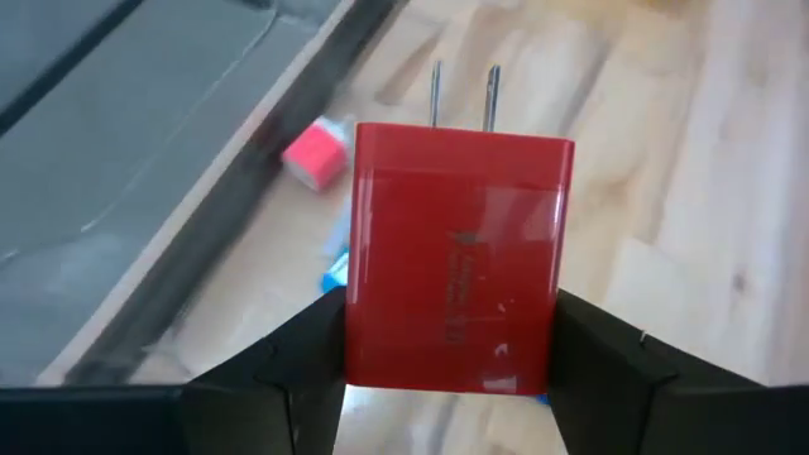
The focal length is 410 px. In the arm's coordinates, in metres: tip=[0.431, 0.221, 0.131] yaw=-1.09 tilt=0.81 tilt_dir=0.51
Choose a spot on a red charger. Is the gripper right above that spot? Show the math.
Red charger: at (458, 253)
Spot straight below the gripper: (444, 303)
Gap right in the image ≈ 0.000 m
Gap up in the image ≈ 0.001 m
Image right, in the arm's axes = (cos(yaw), sin(yaw)) = (cos(-1.09), sin(-1.09)) = (0.462, -0.887)
Image up, in the arm's axes = (-sin(yaw), cos(yaw)) = (0.887, 0.462)
Move = gap right × image right + gap up × image up = 0.000 × (0.462, -0.887) + 0.001 × (0.887, 0.462) = (0.001, 0.000) m
Target = tip + move = (0.431, 0.221) + (0.001, 0.000) = (0.432, 0.221) m
Distance to move = √(0.001² + 0.000²) = 0.001 m
Lined up (within 0.02 m)? 0.001 < 0.02, so yes
